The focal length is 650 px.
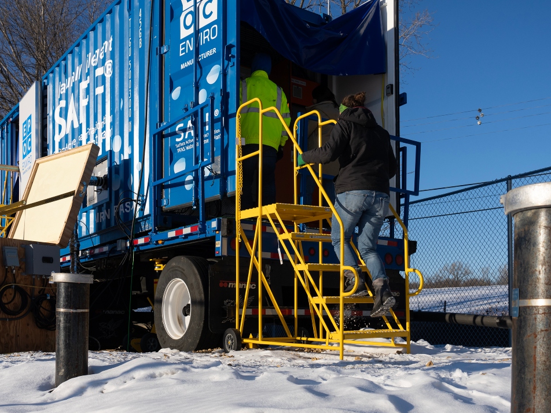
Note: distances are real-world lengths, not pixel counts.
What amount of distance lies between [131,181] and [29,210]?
1.84 m

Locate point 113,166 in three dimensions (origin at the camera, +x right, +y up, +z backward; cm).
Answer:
(-213, 52, -857)

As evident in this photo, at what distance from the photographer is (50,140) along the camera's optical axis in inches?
427

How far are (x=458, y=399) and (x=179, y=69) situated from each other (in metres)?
5.09

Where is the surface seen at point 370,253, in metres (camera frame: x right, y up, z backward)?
(0.80, -0.40, -5.52)

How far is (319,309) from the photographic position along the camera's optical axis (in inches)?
222

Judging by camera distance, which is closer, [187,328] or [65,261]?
[187,328]

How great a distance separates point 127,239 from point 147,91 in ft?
6.09

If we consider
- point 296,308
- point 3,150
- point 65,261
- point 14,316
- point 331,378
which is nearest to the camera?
point 331,378

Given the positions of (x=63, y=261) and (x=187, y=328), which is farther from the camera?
(x=63, y=261)

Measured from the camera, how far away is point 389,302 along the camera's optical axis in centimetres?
534

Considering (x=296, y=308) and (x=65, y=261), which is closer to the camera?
(x=296, y=308)

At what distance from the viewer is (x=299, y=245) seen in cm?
606

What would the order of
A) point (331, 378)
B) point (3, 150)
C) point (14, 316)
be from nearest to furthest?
point (331, 378)
point (14, 316)
point (3, 150)

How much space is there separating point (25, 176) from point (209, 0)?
6.62 metres

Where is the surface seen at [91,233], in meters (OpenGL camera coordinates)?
(-2.61, -0.39, -9.22)

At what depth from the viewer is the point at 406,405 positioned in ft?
10.4

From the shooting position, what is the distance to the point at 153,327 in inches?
332

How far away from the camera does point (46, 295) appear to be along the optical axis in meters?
7.86

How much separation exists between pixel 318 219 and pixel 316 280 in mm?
1052

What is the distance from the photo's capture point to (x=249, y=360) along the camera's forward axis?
5331mm

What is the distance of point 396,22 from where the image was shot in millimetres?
7848

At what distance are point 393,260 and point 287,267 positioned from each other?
1.29m
